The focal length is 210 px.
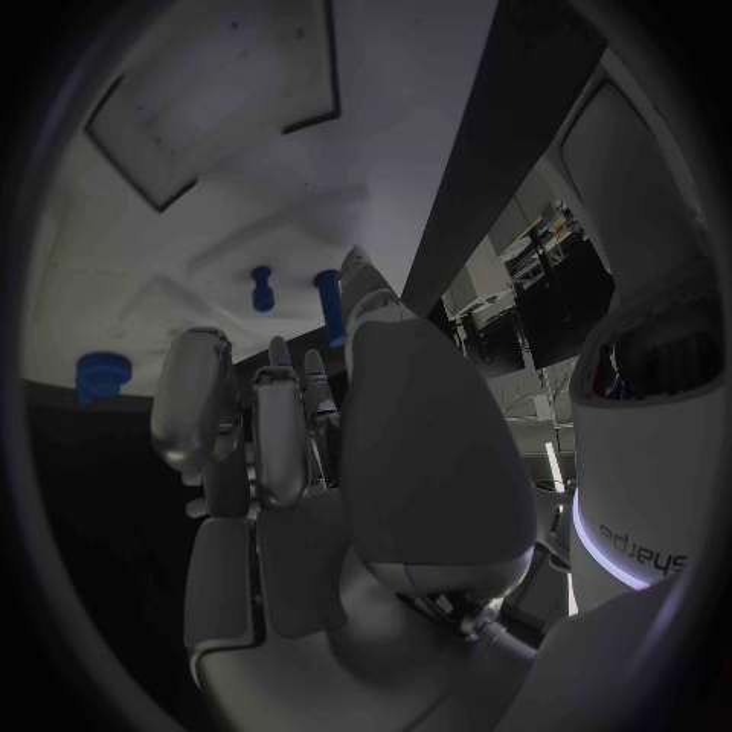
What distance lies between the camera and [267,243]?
9.8 centimetres

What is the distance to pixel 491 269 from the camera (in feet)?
4.278

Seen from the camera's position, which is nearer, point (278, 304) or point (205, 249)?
point (205, 249)

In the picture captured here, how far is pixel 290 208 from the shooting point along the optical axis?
88 mm

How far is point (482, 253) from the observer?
1.276 m

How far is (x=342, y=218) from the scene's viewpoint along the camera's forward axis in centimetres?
10.4

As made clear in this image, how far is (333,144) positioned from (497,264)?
1.735 metres

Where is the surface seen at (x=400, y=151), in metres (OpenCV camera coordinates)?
(0.019, -0.085, 0.080)

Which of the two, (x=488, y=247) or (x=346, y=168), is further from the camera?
(x=488, y=247)

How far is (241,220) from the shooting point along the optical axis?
0.082 m

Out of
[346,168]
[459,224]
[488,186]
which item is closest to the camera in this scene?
[346,168]

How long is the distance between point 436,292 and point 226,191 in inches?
11.40

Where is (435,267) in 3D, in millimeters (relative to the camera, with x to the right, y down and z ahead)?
(85, -90, 216)

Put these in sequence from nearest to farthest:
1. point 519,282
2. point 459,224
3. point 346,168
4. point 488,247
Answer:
point 346,168
point 459,224
point 488,247
point 519,282

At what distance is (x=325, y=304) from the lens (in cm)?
13.7

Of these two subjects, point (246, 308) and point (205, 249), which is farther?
point (246, 308)

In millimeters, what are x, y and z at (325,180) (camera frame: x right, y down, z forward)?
(-17, -72, 83)

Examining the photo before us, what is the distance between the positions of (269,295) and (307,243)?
0.033 metres

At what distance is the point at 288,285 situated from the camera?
0.142 meters

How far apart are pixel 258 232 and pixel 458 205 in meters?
0.139

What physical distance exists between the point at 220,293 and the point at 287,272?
48 mm

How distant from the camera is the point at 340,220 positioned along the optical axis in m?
0.105
